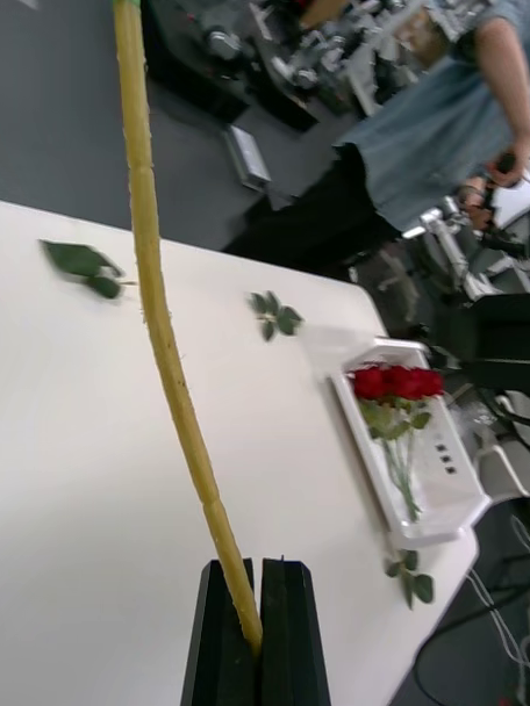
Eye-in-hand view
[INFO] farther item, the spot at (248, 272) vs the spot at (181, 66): the spot at (181, 66)
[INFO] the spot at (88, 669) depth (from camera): 37.8 centimetres
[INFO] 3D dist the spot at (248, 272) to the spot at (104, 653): 61.9 centimetres
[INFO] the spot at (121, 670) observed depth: 39.6 centimetres
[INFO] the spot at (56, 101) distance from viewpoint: 176.7 centimetres
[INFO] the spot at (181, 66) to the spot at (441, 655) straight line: 325.3 centimetres
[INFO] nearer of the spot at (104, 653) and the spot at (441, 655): the spot at (104, 653)
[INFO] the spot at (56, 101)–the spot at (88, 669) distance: 199.9 centimetres
